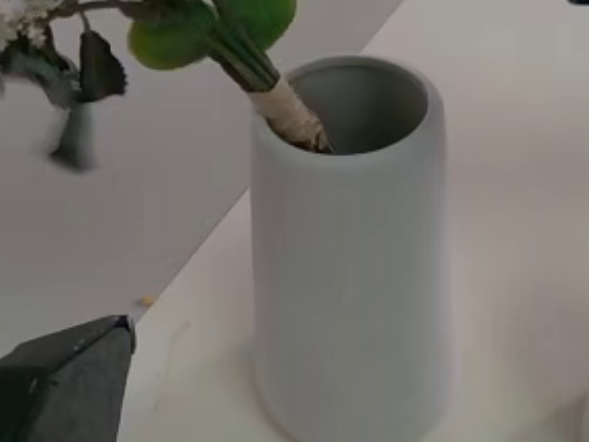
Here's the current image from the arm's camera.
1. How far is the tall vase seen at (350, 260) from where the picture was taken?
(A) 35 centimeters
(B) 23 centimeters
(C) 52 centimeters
(B) 23 centimeters
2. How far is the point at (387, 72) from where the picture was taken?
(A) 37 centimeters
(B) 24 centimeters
(B) 24 centimeters
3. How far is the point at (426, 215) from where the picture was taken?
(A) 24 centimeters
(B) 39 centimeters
(A) 24 centimeters
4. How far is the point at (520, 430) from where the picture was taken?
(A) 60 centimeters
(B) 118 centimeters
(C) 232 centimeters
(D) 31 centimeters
(D) 31 centimeters
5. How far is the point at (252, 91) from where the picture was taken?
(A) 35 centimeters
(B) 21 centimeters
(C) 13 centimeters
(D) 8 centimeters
(B) 21 centimeters
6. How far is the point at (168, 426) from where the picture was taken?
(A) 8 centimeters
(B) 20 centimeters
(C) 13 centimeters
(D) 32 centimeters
(D) 32 centimeters
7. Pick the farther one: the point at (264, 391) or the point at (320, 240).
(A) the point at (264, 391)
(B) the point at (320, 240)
(A) the point at (264, 391)
